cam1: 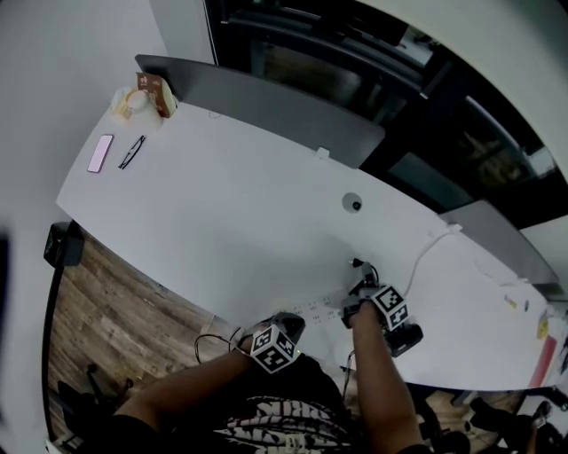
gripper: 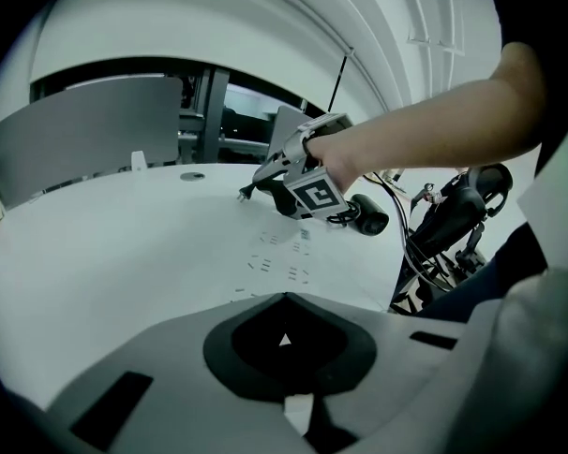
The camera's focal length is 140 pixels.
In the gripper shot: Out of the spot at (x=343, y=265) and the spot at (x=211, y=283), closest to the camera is the spot at (x=211, y=283).
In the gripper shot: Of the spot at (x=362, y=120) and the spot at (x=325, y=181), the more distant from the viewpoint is the spot at (x=362, y=120).
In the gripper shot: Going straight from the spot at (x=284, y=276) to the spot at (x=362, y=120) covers 72.1 in.
